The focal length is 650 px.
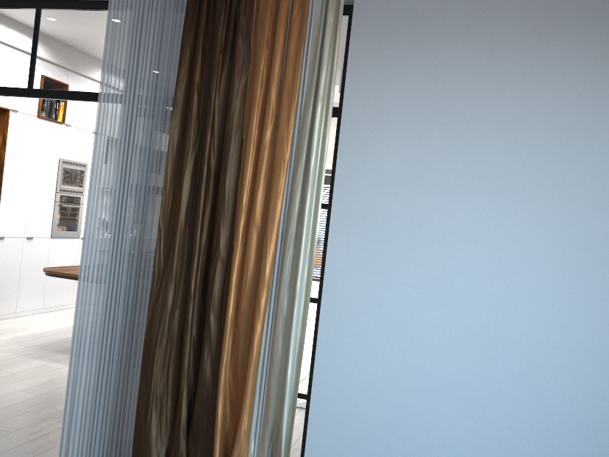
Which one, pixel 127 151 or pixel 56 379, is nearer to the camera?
pixel 127 151

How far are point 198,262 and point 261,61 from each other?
1066 mm

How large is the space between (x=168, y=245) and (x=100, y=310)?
24.1 inches

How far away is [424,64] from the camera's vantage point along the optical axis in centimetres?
318

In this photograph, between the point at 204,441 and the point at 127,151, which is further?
the point at 127,151

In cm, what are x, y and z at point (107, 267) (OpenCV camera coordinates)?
(-109, 21, 360)

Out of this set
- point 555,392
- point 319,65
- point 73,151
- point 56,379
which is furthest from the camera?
point 73,151

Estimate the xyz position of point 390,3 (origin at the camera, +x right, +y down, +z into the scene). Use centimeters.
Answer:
(43, -112, 323)

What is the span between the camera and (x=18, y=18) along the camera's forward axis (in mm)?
4079

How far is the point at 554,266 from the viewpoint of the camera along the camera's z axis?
3.00m

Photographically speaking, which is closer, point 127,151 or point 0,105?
point 127,151

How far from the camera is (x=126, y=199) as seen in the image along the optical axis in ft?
11.7

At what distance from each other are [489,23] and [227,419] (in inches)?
91.9

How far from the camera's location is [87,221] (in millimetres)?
3610

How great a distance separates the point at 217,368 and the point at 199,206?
2.72 feet

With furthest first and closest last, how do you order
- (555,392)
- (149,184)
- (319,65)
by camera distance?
(149,184), (319,65), (555,392)

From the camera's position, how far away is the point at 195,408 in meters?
3.32

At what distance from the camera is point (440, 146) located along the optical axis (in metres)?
3.15

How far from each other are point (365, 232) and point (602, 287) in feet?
3.66

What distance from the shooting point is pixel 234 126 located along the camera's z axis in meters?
3.33

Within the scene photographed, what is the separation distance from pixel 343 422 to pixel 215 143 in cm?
155

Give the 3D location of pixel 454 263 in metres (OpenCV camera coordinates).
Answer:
(0.72, 0.17, 3.12)

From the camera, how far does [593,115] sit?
9.73ft
